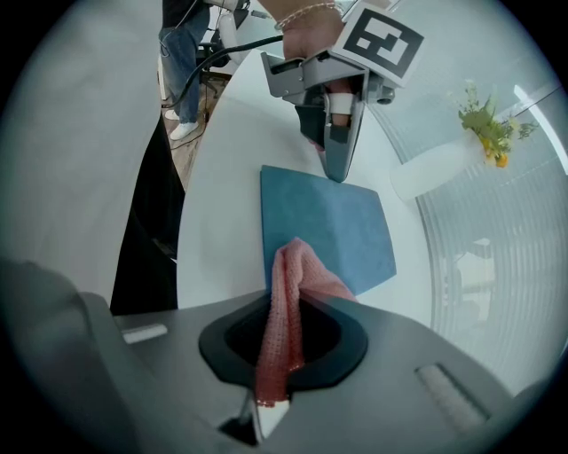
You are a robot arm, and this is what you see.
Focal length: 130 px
For this image, determine the depth of the pink cloth at pixel (286, 276).
10.8 cm

Distance of the pink cloth at pixel (286, 276) relative to the surface at (382, 183)?
31.4 cm

Which is at less depth: the surface at (395, 236) or the surface at (178, 305)?
the surface at (178, 305)

